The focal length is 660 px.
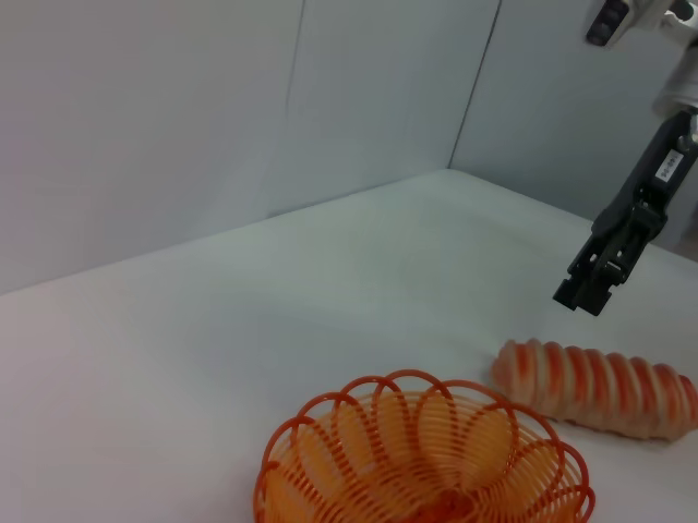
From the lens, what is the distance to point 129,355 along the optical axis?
40.8 cm

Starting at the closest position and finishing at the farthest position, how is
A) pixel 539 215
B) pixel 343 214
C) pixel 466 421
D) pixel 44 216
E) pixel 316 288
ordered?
pixel 466 421 < pixel 44 216 < pixel 316 288 < pixel 343 214 < pixel 539 215

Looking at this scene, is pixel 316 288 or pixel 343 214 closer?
pixel 316 288

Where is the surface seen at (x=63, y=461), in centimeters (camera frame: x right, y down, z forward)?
(-13.4, 9.5, 32.4)

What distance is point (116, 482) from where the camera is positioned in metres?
0.32

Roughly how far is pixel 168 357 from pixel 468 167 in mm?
647

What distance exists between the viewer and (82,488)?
1.022 feet

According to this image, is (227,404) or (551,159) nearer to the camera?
(227,404)

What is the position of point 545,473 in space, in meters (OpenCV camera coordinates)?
(0.106, 0.109, 0.348)

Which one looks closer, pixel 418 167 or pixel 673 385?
pixel 673 385

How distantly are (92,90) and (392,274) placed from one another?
28.9 cm

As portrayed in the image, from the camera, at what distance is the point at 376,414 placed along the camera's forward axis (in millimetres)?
345

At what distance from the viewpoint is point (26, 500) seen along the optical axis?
0.30 meters

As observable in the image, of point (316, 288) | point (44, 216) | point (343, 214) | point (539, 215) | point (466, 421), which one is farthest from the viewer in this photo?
point (539, 215)

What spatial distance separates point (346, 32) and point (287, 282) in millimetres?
245

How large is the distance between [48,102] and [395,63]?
0.40 metres

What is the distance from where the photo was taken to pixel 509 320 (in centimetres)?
55.8

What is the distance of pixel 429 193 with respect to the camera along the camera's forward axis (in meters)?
0.82

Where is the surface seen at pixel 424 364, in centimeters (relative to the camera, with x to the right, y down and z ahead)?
(5.9, 7.1, 47.0)

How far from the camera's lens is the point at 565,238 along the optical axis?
0.77 meters

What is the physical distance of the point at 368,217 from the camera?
2.301ft

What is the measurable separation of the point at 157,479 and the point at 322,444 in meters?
0.08

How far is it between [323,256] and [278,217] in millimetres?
81
